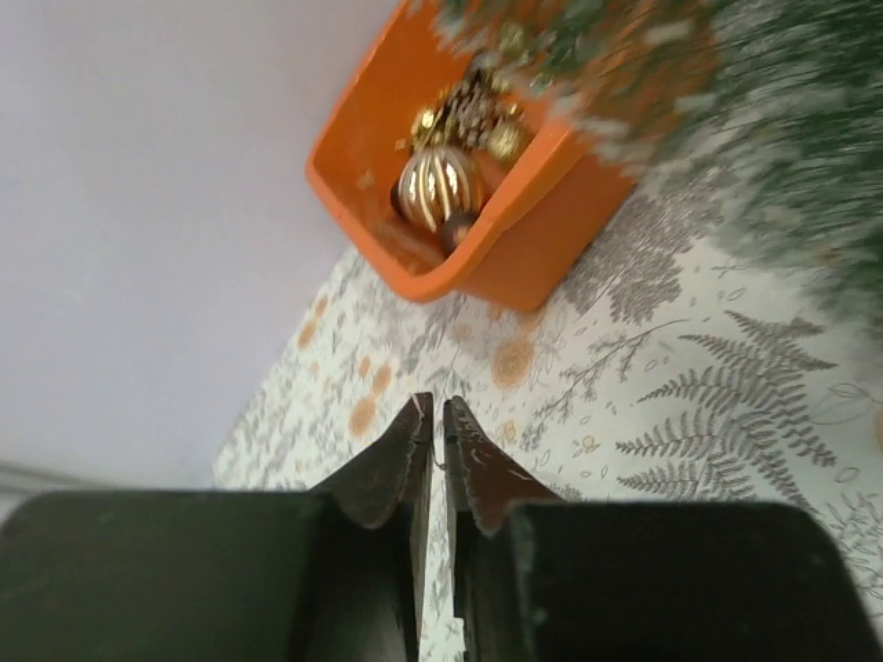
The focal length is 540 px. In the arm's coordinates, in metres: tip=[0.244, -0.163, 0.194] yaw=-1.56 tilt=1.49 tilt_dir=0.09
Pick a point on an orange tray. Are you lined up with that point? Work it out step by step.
Orange tray: at (519, 240)
Spot straight below the gripper: (715, 527)
Offset right in the picture ≈ -0.043 m
Offset up in the picture ≈ 0.165 m
Picture right, in the arm's axes = (cos(yaw), sin(yaw)) = (cos(-1.56), sin(-1.56)) = (0.011, -1.000)
Picture up, in the arm's axes = (-sin(yaw), cos(yaw)) = (1.000, 0.011)
Move = offset right · picture right + offset up · picture up = -0.043 · (0.011, -1.000) + 0.165 · (1.000, 0.011) = (0.165, 0.045) m
Goal = tip + move = (0.244, -0.163) + (0.165, 0.045) = (0.409, -0.118) m
Length of the move = √(0.165² + 0.045²) = 0.171 m
Lined up (within 0.02 m)? 0.171 ≥ 0.02, so no
